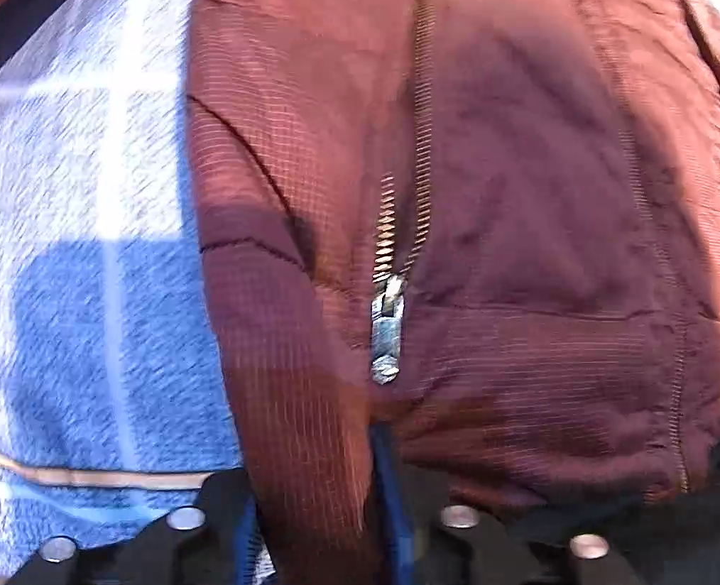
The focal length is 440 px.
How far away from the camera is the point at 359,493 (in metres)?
0.089

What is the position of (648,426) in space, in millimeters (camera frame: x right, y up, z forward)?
(134, -58, 162)

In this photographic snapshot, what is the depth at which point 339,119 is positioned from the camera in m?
0.135

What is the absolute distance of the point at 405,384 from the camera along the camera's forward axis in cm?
12.8

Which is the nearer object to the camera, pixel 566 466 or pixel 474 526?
pixel 474 526

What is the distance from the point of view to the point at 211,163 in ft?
0.362

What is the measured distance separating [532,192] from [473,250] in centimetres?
3.9

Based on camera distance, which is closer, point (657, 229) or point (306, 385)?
point (306, 385)

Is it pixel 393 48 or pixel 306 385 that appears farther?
pixel 393 48

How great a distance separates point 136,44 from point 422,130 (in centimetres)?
11.7

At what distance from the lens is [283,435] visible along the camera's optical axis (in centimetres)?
8.9

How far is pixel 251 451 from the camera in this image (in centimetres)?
8.8

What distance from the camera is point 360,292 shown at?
0.415ft

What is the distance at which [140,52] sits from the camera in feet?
0.449

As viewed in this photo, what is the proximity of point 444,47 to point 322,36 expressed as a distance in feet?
0.161

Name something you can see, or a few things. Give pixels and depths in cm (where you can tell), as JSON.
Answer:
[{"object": "blue blanket", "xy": [40, 286]}, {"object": "maroon jacket", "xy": [501, 144], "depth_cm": 15.3}, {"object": "pocket zipper", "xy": [388, 243], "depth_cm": 13.3}]

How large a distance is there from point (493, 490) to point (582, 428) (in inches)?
1.71

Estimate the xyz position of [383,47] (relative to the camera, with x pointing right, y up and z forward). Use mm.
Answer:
(10, 92, 146)
